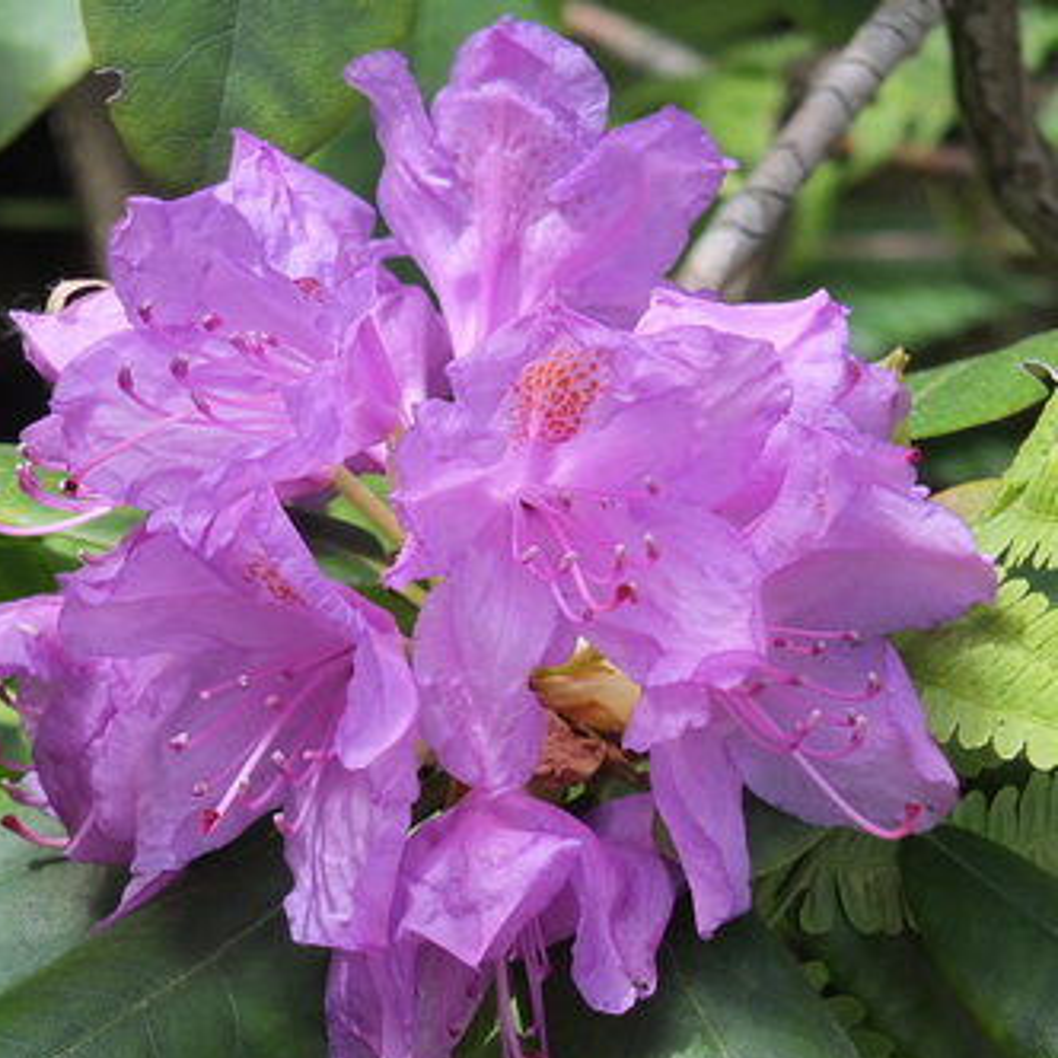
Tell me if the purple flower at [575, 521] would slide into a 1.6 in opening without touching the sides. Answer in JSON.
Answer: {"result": false}
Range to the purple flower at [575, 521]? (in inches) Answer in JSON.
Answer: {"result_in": 15.2}
